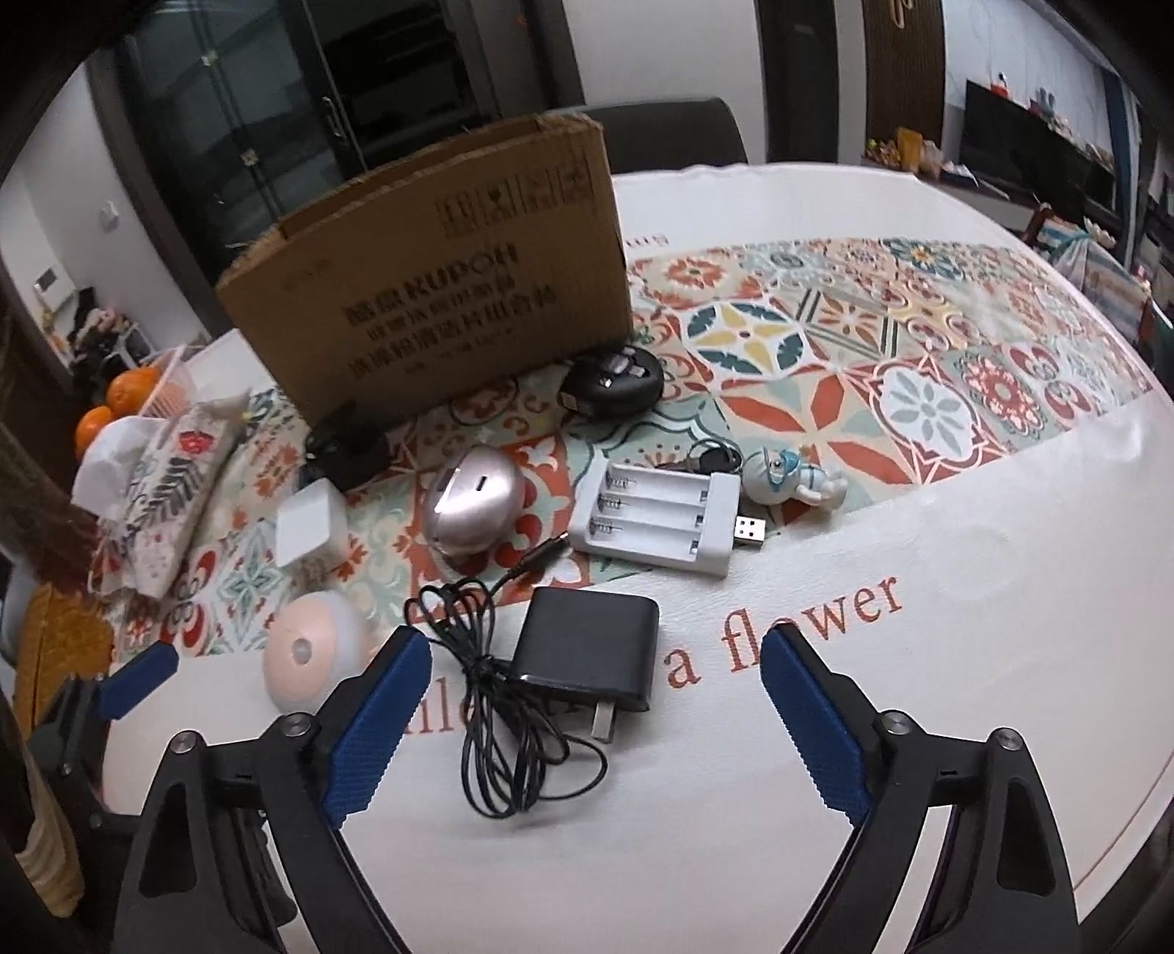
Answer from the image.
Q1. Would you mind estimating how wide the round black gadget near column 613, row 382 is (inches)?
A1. 2.3 inches

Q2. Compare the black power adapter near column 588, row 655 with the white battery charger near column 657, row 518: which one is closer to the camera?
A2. The black power adapter

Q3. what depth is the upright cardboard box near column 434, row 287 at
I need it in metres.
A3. 0.215 metres

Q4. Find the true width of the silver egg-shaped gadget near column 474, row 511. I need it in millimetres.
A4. 56 millimetres

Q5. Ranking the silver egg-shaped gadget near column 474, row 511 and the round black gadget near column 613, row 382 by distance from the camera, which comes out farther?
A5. The round black gadget

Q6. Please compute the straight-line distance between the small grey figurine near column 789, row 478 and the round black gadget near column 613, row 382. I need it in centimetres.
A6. 10.4 centimetres

